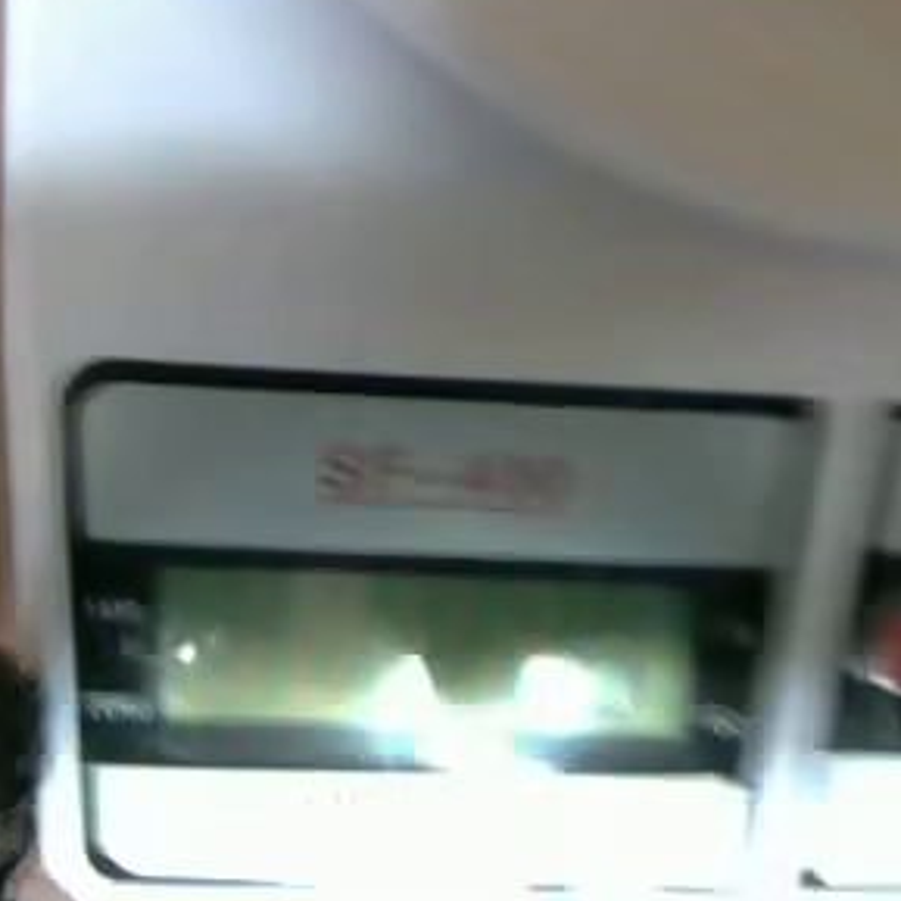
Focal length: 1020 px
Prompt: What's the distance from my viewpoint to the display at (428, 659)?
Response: 9.7 cm.

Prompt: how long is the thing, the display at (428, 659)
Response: It's about 5.1 cm long.

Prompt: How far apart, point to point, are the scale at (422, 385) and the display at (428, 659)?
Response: roughly 2.8 cm

